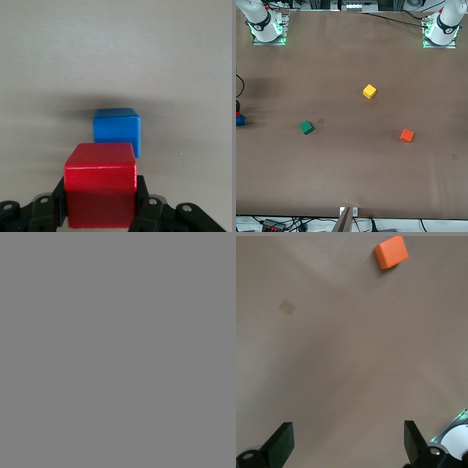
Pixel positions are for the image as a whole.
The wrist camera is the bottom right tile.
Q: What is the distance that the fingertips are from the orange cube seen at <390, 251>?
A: Approx. 14.1 inches.
